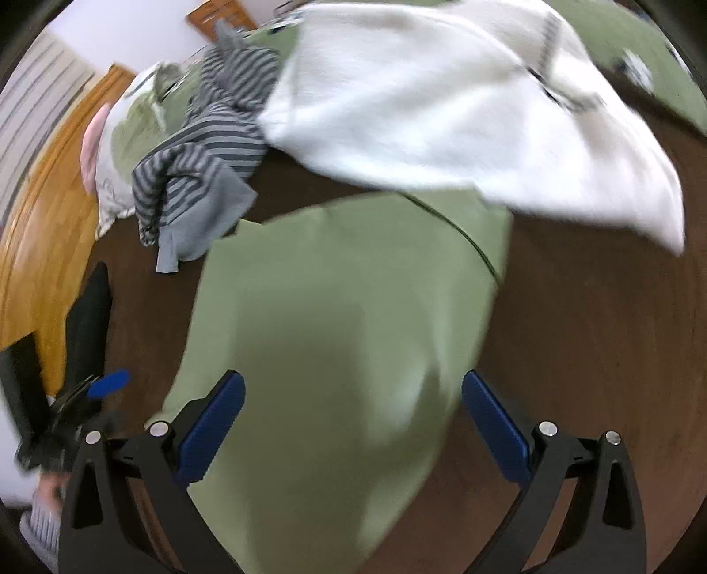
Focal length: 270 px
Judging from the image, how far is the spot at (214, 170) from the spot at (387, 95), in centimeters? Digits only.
22.1
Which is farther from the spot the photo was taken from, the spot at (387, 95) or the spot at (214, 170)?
spot at (214, 170)
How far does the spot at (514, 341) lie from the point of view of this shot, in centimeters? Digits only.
17.3
